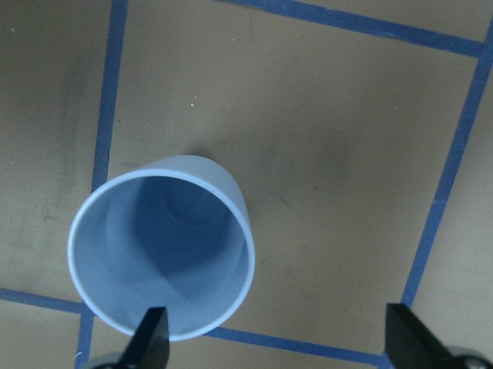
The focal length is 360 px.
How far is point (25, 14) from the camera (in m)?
0.224
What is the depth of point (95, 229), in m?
0.167
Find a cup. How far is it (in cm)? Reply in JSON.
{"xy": [159, 237], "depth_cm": 23.2}
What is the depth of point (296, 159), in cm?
24.5
